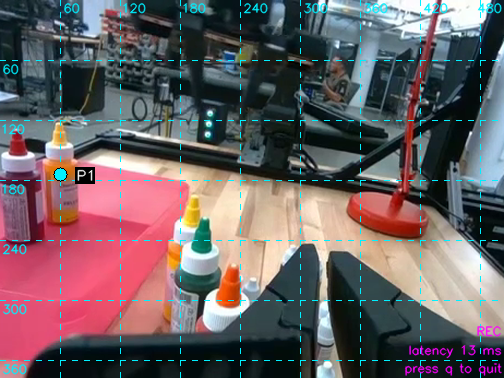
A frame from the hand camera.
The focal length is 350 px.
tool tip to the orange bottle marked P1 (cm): 42.7
